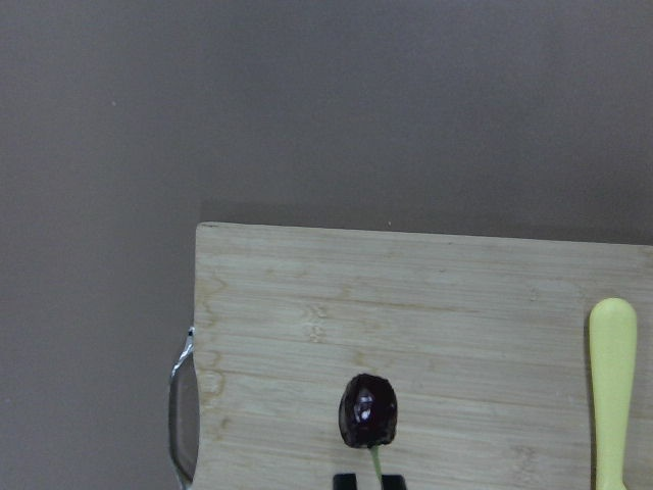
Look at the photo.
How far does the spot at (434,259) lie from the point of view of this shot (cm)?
It's about 26.0 centimetres away.
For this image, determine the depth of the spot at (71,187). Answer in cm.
Close to 31.1 centimetres.
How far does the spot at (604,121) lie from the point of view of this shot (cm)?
The camera is 25.3 centimetres from the spot at (604,121).
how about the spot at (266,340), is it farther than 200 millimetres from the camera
yep
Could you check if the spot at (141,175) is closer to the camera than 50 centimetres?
yep
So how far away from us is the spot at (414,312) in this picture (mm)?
Around 263 millimetres.
